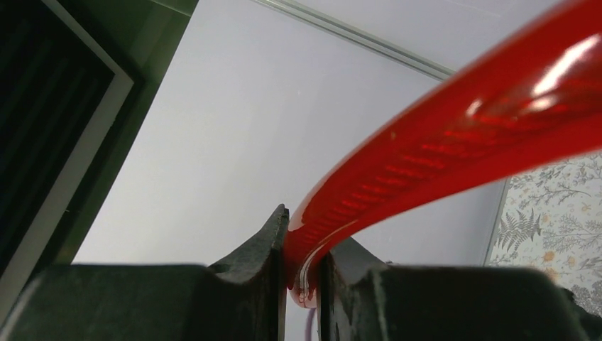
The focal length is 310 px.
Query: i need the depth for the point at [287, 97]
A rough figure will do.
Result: 0.84 m.
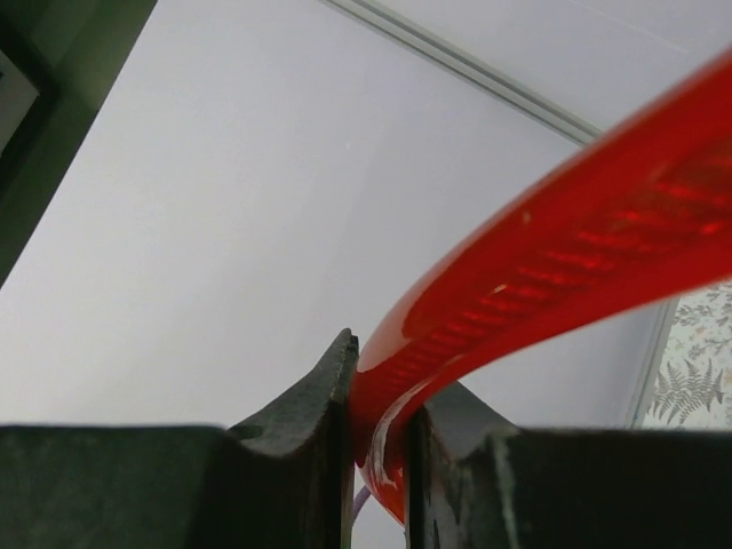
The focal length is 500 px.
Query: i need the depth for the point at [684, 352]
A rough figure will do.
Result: 0.72 m.
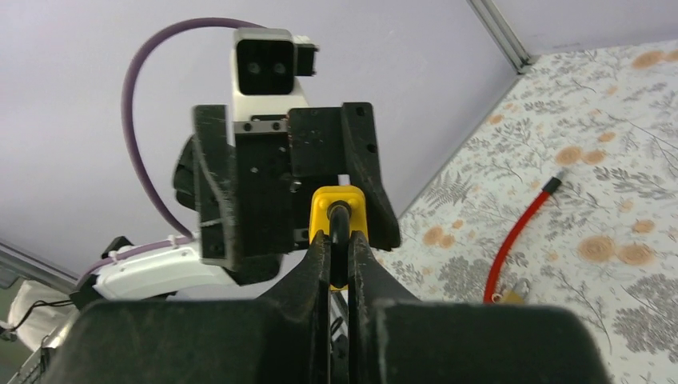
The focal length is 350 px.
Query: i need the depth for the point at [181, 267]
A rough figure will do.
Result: 0.38 m.
